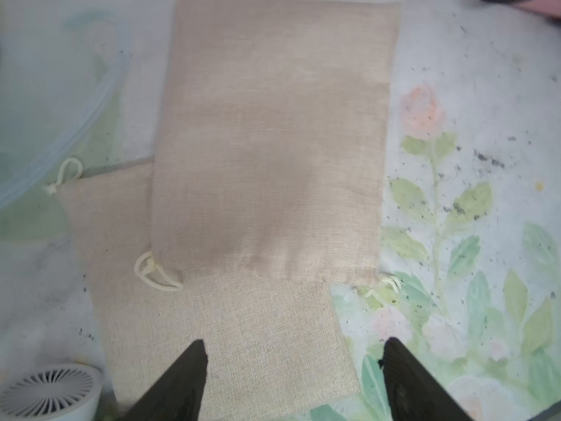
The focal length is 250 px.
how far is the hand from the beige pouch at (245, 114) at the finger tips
About 8 inches
